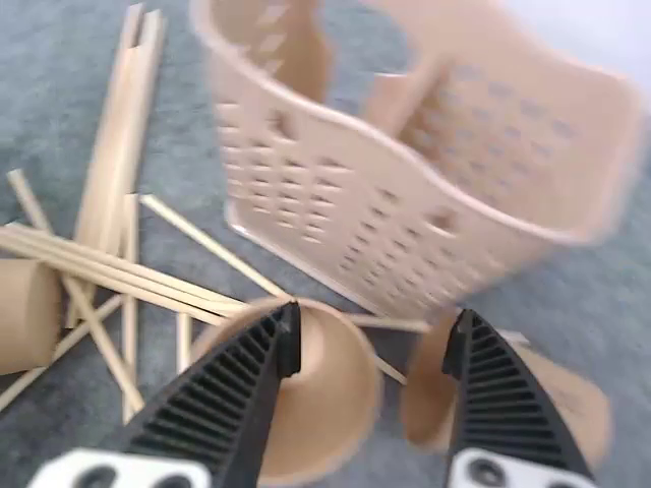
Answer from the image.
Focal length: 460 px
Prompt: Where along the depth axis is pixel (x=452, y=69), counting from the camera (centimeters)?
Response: 19.7

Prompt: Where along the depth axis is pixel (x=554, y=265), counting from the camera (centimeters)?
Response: 31.6

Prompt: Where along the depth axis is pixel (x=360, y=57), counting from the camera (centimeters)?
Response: 35.5

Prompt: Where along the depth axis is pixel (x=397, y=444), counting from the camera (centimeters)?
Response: 26.1

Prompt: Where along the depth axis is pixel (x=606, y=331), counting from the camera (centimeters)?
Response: 30.3

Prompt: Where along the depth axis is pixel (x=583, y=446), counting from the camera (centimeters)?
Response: 21.8

